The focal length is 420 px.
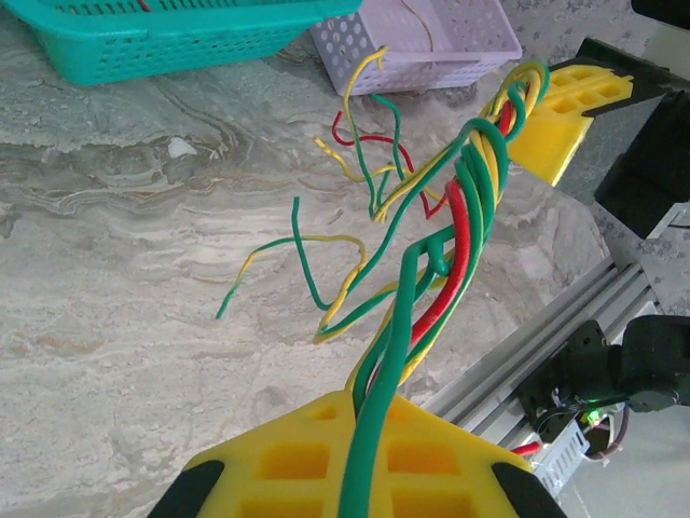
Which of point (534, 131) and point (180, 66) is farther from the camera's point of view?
point (180, 66)

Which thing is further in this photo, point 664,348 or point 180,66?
point 664,348

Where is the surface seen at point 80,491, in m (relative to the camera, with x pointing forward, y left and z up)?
(0.250, 0.161, -0.138)

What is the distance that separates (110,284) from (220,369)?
0.097m

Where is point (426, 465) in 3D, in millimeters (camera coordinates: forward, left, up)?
(71, -13, -35)

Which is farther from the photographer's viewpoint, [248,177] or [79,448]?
[248,177]

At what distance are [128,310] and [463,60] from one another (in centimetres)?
40.1

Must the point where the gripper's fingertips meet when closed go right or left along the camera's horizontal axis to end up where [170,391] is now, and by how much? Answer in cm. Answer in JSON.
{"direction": "left", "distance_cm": 12.5}

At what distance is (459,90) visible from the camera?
22.67 inches

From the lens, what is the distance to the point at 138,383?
28.1 centimetres

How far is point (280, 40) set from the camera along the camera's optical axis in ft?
1.229

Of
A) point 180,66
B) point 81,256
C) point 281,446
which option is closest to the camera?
point 281,446

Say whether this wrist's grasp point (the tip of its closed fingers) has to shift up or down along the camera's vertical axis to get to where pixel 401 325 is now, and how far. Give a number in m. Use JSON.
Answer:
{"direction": "up", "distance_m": 0.023}

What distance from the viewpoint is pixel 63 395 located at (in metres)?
0.258

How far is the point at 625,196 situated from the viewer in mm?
218

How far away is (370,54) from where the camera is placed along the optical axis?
0.383 metres

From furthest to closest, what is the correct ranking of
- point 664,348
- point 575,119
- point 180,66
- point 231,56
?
1. point 664,348
2. point 231,56
3. point 180,66
4. point 575,119

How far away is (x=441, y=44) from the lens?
0.576 m

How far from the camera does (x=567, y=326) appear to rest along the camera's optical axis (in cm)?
55.8

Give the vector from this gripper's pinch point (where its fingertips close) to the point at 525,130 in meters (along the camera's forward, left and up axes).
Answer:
(0.100, -0.079, 0.094)

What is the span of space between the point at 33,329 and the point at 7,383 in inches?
1.29

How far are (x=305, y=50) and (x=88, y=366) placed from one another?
36.1 cm

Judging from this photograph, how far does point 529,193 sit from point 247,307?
17.45 inches

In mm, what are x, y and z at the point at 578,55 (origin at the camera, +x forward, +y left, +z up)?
(234, -128, 114)

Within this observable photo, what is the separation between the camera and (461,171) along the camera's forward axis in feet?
0.318

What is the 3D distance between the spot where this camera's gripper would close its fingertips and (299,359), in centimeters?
26.1
